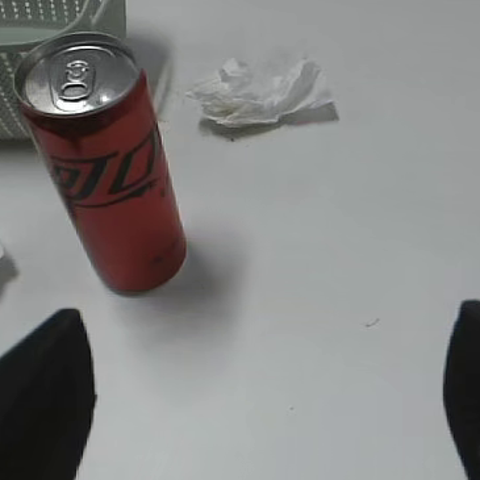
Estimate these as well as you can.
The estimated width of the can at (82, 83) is 53 mm.
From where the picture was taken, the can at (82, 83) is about 281 mm away.
